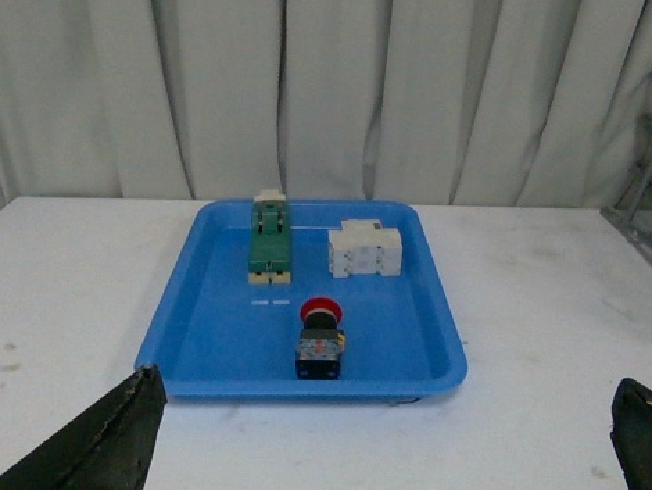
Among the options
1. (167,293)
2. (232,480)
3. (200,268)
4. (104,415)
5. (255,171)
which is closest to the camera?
(104,415)

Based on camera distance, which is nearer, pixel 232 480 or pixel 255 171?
pixel 232 480

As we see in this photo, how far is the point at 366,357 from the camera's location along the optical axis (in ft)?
1.60

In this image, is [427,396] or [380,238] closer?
[427,396]

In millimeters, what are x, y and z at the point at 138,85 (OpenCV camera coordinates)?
(-219, -186, 650)

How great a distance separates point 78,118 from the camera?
683 mm

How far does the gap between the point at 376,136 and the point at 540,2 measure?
0.763 ft

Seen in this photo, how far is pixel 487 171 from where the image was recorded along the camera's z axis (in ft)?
2.32

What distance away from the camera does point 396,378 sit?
46.4 centimetres

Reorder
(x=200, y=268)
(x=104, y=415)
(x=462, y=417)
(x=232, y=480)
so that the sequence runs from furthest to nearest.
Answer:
(x=200, y=268)
(x=462, y=417)
(x=232, y=480)
(x=104, y=415)

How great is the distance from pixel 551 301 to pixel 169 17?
0.51 metres

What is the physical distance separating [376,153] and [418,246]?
0.521 feet

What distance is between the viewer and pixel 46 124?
2.256 feet

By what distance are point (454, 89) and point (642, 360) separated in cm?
35.1

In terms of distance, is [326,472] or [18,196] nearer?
[326,472]

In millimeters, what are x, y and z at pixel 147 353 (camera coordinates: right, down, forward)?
(-143, 87, 444)

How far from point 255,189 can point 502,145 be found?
318 millimetres

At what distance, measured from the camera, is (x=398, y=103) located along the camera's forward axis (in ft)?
2.14

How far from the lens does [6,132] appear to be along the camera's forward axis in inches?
27.40

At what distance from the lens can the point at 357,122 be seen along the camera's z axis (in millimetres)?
665

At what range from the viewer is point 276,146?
2.268ft

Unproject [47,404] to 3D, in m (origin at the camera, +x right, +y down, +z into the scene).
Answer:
(-0.222, 0.127, 0.437)

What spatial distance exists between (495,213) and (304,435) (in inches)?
17.64
